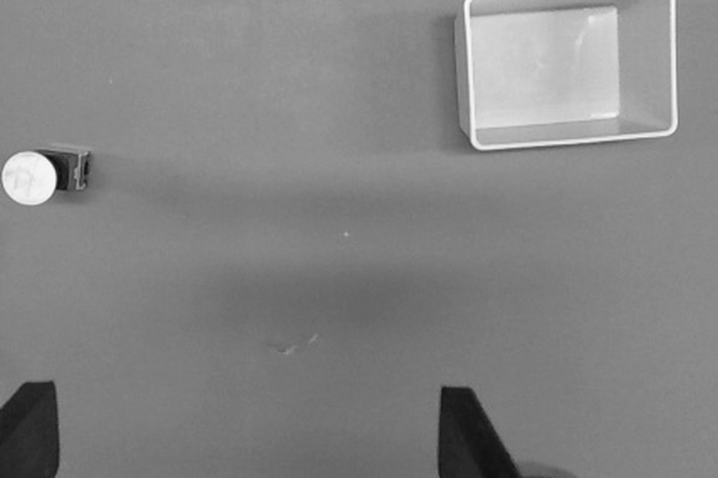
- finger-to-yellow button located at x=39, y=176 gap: 34.7 centimetres
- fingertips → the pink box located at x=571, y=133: 40.1 centimetres
